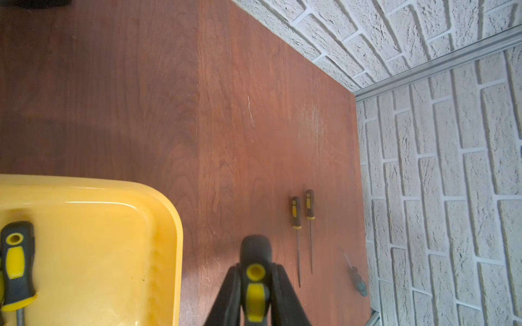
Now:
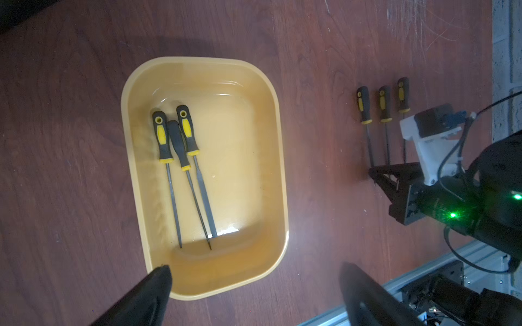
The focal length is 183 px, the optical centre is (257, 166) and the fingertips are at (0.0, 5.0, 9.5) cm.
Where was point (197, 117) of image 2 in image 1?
[57, 233]
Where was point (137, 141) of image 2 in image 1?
out of view
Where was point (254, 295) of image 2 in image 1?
out of view
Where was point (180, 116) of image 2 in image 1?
[6, 244]
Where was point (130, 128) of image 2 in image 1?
out of view
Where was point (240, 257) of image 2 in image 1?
out of view
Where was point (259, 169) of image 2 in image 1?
[148, 304]
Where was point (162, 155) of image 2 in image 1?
out of view
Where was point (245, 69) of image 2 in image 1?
[142, 191]
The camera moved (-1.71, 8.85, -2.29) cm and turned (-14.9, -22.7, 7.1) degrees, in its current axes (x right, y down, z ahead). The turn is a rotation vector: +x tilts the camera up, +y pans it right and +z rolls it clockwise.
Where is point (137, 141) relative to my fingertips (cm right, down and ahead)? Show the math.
Match in image 1: out of view, so can't triangulate
Estimated depth ≈ 19.2 cm
Right of the camera ≈ -12.7 cm
Down from the camera ≈ -2.4 cm
Offset = (right, down, depth) − fingertips = (-12.7, -2.4, 19.2) − (0.0, 5.0, 9.5) = (-12.7, -7.4, 9.7) cm
If I closed now, would that point be between the fingertips? no
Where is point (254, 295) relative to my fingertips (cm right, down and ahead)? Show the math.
Match in image 1: out of view, so can't triangulate
Estimated depth ≈ 30.7 cm
Right of the camera ≈ -0.5 cm
Down from the camera ≈ 20.4 cm
Offset = (right, down, depth) − fingertips = (-0.5, 20.4, 30.7) − (0.0, 5.0, 9.5) = (-0.5, 15.4, 21.2) cm
If I closed now, would that point be between the fingertips? no
